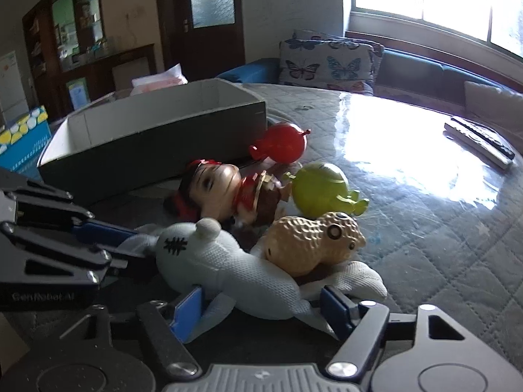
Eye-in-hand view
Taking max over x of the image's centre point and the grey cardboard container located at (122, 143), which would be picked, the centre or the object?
the centre

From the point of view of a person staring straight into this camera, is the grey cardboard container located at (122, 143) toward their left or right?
right

